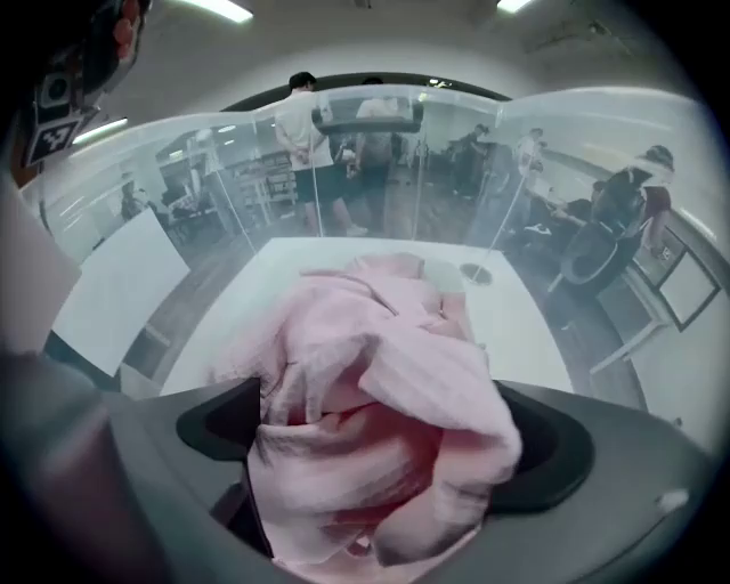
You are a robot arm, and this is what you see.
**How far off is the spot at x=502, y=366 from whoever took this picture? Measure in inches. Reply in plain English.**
The camera sees the spot at x=502, y=366 at a depth of 8.5 in.

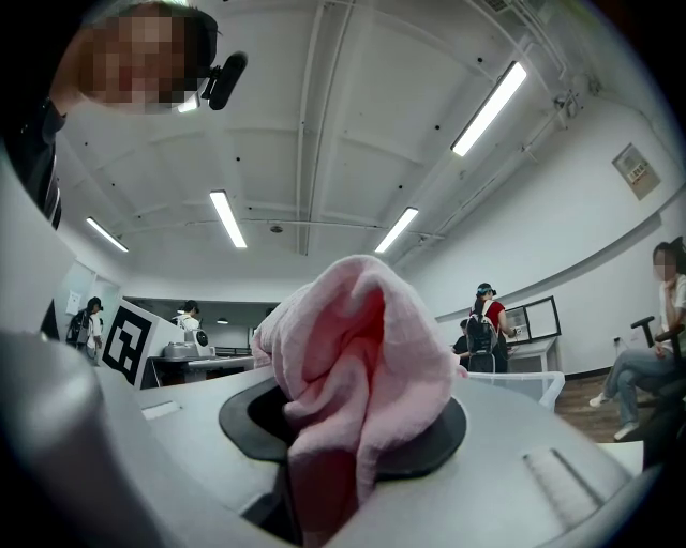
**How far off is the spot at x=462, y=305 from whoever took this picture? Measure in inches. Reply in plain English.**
The camera sees the spot at x=462, y=305 at a depth of 107.0 in.

